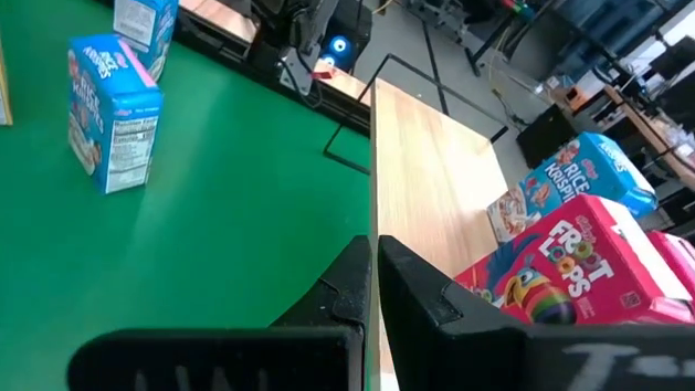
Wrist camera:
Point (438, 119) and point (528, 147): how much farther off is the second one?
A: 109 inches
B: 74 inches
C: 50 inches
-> A
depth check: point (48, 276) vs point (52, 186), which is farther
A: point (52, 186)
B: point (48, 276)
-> A
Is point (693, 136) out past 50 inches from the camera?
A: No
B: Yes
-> B
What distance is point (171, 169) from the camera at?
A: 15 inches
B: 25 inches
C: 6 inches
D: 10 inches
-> A
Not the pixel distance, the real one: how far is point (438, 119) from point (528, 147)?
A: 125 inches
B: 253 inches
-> A
